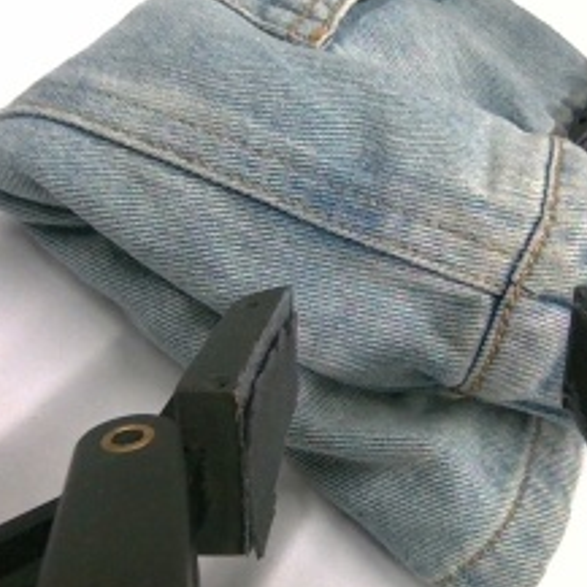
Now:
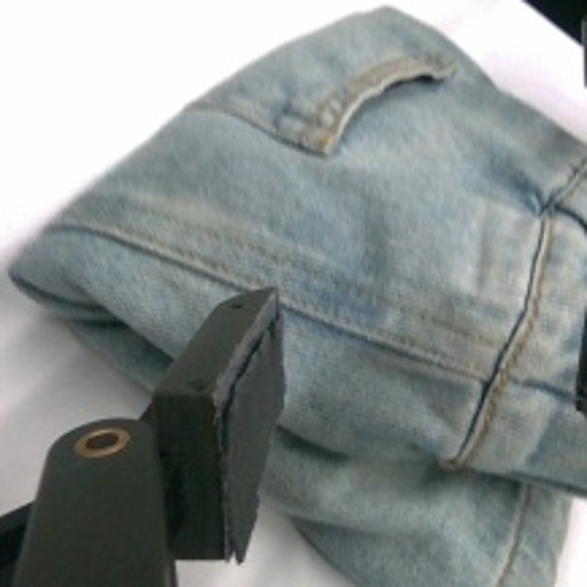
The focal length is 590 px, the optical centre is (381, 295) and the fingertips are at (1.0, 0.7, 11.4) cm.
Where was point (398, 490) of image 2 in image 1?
[397, 418]
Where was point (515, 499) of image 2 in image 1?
[524, 430]
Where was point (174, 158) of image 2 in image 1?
[143, 39]
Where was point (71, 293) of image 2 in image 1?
[25, 189]
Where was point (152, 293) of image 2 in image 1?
[117, 188]
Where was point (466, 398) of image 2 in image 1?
[475, 315]
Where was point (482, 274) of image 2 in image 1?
[493, 179]
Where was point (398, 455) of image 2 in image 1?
[397, 379]
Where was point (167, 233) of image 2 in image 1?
[134, 120]
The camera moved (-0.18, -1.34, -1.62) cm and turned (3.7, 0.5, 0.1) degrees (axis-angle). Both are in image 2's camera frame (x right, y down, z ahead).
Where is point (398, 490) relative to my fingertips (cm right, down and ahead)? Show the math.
Same point in image 1: (397, 418)
Lens distortion: small
Corrected for the turn = (397, 418) rotated by (-3.7, -0.5, -0.1) degrees = (392, 458)
Shift in y = 458 - 490 = -32 px
Pixels from centre = 458 - 295 = 163 px
Depth = (focal length * move down - pixels from centre * move ahead) / shift = (590 * (-1.34) - 163 * (-1.62)) / (-32) = (-790.6 - (-264.06)) / (-32) = -526.54 / (-32) = 16.5 cm
Right of the camera = (x - centre x) * depth / focal length = (398 - 381) * 16.5 / 590 = 0.5 cm
Down from the camera = (y - centre y) * depth / focal length = (490 - 295) * 16.5 / 590 = 5.5 cm
Offset = (right, down, depth) - fingertips = (0.5, 5.5, 16.5) - (1.0, 0.7, 11.4) = (-0.5, 4.8, 5.1) cm
Between the fingers? no
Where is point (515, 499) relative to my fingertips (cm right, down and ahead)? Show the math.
Same point in image 1: (524, 430)
Lens distortion: small
Corrected for the turn = (524, 430) rotated by (-3.7, -0.5, -0.1) degrees = (521, 470)
Shift in y = 470 - 499 = -29 px
Pixels from centre = 470 - 295 = 175 px
Depth = (focal length * move down - pixels from centre * move ahead) / shift = (590 * (-1.34) - 175 * (-1.62)) / (-29) = (-790.6 - (-283.5)) / (-29) = -507.1 / (-29) = 17.5 cm
Right of the camera = (x - centre x) * depth / focal length = (515 - 381) * 17.5 / 590 = 4.0 cm
Down from the camera = (y - centre y) * depth / focal length = (499 - 295) * 17.5 / 590 = 6.1 cm
Offset = (right, down, depth) - fingertips = (4.0, 6.1, 17.5) - (1.0, 0.7, 11.4) = (3.0, 5.4, 6.1) cm
Between the fingers? no
